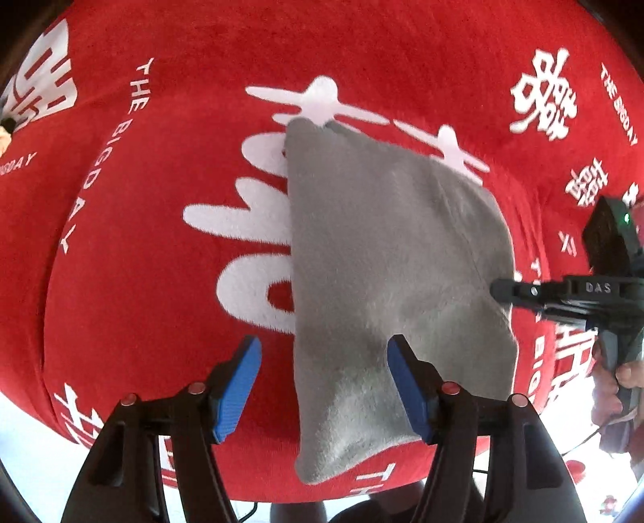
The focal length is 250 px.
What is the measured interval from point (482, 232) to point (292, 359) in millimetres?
197

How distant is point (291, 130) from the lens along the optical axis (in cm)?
19.8

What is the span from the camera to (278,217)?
197mm

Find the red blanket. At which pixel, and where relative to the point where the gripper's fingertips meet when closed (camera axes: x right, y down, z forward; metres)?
(141, 201), offset (-0.166, -0.098, 0.046)

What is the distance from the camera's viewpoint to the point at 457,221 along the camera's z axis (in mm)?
188

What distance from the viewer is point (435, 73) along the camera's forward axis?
216 mm

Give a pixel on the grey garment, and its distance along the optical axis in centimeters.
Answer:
[386,257], 15.6 centimeters

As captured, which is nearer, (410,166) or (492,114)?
(410,166)

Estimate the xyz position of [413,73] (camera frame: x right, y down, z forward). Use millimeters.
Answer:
(116, -250, 224)

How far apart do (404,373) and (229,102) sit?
0.314 m

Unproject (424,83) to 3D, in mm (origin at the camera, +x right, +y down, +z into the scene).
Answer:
(133, -245, 235)

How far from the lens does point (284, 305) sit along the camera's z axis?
0.589 feet

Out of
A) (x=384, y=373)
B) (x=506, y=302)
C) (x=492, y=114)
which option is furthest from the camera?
(x=492, y=114)

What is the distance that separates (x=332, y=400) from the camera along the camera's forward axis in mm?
125

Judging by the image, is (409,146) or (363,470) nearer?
(363,470)

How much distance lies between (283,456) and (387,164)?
260mm

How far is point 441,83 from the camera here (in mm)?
229

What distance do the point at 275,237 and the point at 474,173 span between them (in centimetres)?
31.5

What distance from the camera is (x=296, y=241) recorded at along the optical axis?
162 mm
